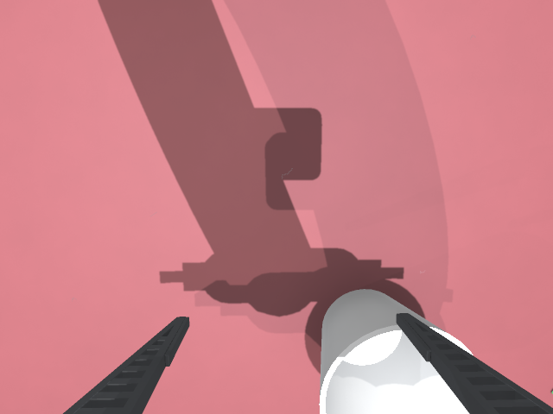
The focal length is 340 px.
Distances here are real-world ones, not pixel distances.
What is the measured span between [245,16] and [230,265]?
0.546 feet

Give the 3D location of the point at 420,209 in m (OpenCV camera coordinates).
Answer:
(0.102, 0.002, 0.241)

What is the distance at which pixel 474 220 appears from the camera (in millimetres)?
243

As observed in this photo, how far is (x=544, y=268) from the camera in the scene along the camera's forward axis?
0.821ft

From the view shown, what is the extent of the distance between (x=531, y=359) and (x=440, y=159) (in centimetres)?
17.4

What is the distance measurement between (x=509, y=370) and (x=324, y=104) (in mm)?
248

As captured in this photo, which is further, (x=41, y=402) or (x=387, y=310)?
(x=41, y=402)

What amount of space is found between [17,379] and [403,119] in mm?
338

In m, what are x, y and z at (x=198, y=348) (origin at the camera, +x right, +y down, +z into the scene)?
(-0.058, 0.105, 0.254)

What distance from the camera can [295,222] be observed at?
240 millimetres

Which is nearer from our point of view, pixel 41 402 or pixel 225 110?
pixel 225 110

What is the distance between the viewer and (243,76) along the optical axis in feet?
0.733

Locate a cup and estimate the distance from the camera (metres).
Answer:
(378, 361), 0.255 metres

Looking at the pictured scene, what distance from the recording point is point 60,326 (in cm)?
24.8

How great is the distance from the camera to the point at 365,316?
0.637 ft

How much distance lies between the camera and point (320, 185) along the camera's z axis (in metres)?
0.236

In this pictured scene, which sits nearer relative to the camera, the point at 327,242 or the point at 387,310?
the point at 387,310

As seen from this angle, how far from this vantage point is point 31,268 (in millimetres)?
241
